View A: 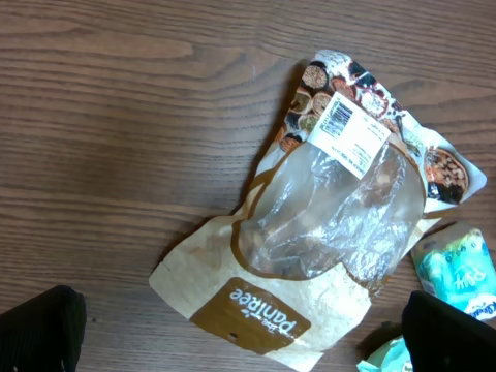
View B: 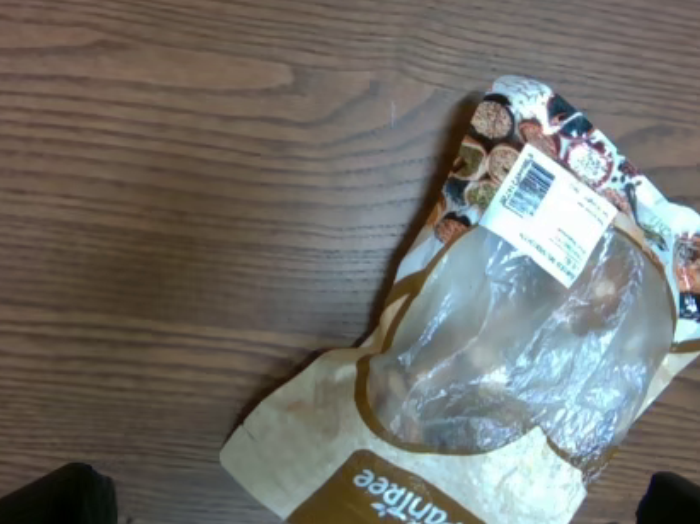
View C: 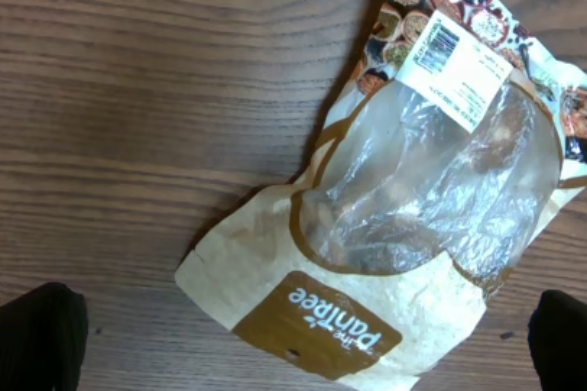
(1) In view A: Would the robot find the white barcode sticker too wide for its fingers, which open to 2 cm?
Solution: Yes
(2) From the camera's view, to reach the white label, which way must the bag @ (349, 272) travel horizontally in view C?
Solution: Right
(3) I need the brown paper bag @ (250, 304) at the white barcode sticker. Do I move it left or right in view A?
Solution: Right
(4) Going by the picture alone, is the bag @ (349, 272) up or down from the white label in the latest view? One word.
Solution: Down
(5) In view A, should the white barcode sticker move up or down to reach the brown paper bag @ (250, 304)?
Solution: Down
